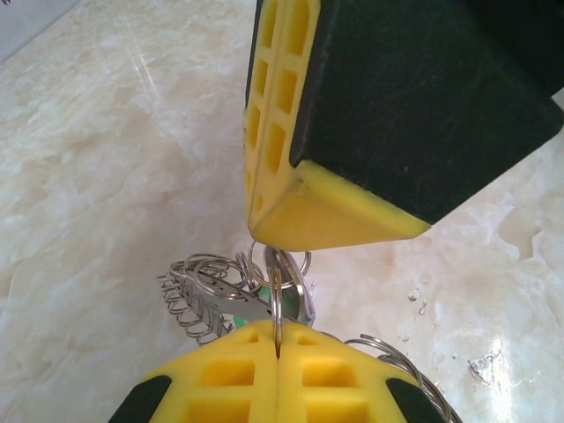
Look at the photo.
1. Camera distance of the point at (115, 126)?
about 14.7 inches
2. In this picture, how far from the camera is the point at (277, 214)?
about 2.9 inches
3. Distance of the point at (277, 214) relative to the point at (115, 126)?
about 14.2 inches
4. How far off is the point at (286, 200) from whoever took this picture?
about 2.6 inches
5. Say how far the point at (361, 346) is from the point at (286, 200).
about 7.3 inches
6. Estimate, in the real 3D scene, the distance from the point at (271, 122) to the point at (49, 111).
about 17.0 inches
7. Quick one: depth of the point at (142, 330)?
about 9.5 inches
